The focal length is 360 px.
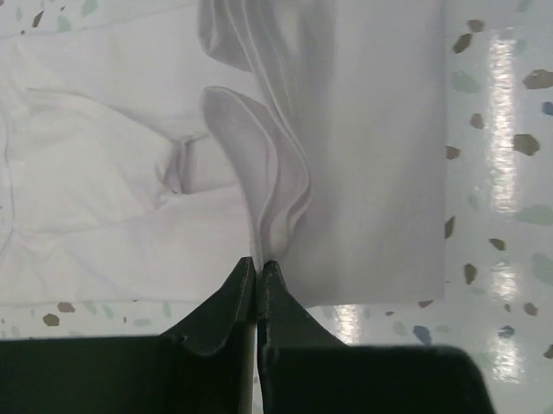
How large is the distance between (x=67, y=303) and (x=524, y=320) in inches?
14.46

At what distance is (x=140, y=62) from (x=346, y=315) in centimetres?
26.3

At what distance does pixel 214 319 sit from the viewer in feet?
0.279

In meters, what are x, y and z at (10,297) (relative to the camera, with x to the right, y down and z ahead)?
(-0.265, 0.090, 0.351)

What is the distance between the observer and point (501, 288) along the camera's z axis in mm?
221

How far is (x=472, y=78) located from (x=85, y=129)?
0.310 meters

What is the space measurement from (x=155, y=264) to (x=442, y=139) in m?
0.239

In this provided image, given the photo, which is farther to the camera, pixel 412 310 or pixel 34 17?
pixel 34 17

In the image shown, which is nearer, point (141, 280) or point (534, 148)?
point (534, 148)

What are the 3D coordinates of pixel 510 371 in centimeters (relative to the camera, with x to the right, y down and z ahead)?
(14.7, 10.4, 22.0)

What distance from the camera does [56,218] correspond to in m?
0.329

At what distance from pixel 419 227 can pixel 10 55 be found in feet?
1.327

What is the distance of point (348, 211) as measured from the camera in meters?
0.227

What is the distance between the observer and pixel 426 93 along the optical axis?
227mm

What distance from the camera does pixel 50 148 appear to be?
1.083 feet

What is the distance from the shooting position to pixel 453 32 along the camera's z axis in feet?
0.745

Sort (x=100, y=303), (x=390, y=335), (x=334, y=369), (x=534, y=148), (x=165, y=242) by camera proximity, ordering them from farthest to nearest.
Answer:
(x=100, y=303), (x=165, y=242), (x=390, y=335), (x=534, y=148), (x=334, y=369)

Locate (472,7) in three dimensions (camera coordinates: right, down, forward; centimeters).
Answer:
(12.5, -12.7, 22.4)

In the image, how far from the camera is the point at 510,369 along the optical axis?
220 mm

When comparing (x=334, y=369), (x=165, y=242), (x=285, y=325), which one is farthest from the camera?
(x=165, y=242)

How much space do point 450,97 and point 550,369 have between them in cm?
18.0

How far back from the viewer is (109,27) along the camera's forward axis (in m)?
0.310

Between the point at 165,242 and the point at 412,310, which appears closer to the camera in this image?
the point at 412,310
